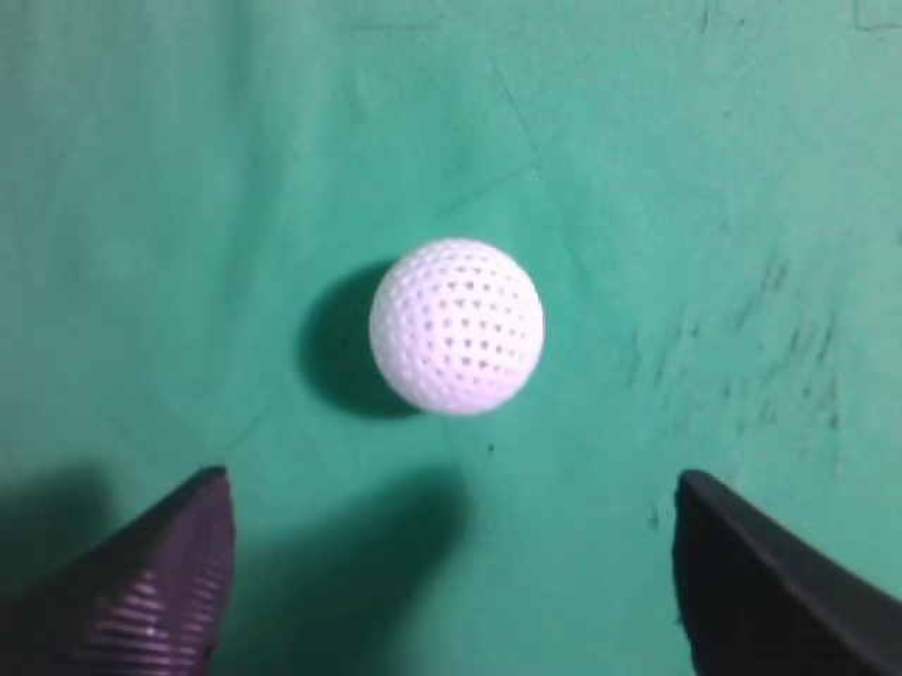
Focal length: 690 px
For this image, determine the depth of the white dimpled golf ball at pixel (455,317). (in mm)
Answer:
143 millimeters
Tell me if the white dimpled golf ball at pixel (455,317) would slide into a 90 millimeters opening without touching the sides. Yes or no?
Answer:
Yes
